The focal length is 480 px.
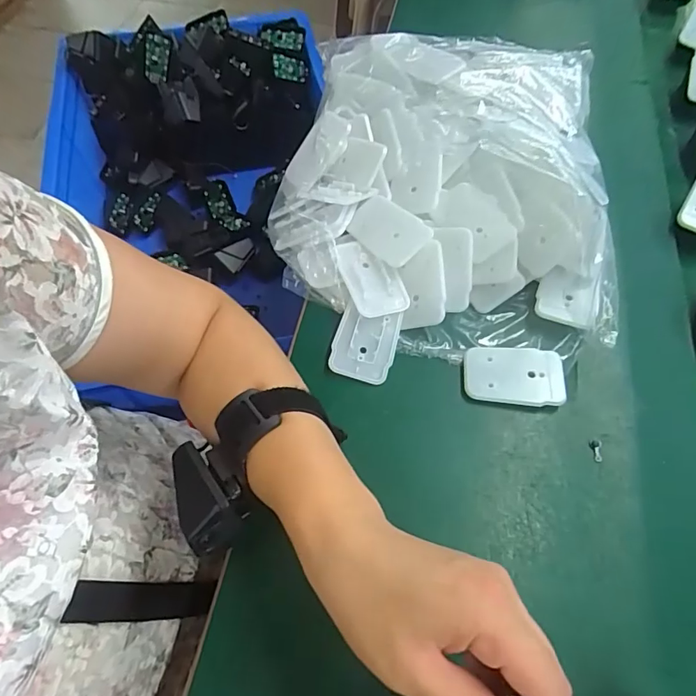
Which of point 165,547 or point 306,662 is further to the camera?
point 165,547

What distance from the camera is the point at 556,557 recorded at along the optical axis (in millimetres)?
292

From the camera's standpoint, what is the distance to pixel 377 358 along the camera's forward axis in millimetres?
354

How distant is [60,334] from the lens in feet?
0.73

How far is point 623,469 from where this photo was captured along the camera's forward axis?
12.38 inches

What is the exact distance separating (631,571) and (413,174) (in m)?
0.32

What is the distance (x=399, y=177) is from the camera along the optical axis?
40.4 cm

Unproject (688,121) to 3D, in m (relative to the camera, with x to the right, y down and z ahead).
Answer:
(0.336, -0.224, 0.475)

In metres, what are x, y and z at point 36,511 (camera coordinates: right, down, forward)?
(-0.139, 0.073, 0.214)

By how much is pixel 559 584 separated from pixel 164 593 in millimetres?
262

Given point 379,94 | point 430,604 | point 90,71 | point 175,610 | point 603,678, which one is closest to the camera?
point 430,604

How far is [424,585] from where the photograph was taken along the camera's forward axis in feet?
0.63

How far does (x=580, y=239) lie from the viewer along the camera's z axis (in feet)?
1.12

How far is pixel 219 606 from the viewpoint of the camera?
0.950ft

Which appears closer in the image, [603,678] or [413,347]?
[603,678]

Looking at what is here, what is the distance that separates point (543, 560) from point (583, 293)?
0.627 feet

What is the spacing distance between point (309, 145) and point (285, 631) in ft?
1.21

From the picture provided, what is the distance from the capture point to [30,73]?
158.9 cm

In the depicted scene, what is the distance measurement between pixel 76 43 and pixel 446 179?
62.9 cm

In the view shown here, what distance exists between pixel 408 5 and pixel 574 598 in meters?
0.75

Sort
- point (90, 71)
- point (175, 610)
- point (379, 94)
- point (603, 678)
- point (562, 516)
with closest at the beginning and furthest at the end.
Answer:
point (603, 678), point (562, 516), point (175, 610), point (379, 94), point (90, 71)

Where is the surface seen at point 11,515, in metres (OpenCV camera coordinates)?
(-0.145, 0.072, 0.207)

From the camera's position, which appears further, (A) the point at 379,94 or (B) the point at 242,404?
(A) the point at 379,94
